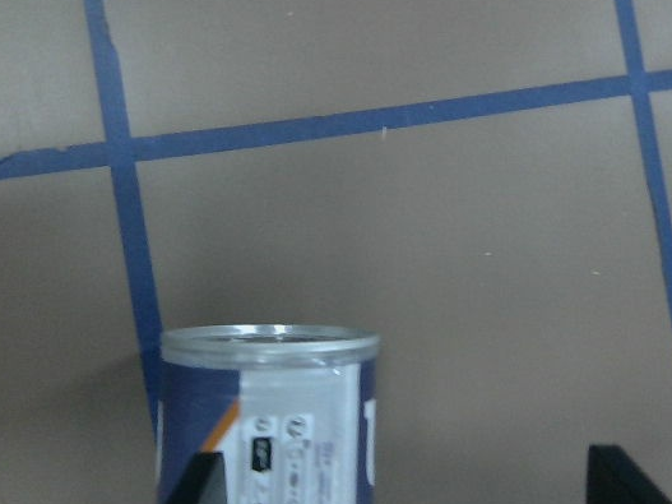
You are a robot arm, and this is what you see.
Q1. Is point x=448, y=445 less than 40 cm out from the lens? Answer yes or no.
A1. Yes.

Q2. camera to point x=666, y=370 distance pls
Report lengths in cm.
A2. 27.6 cm.

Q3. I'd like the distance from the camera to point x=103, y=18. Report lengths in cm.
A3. 24.3 cm.

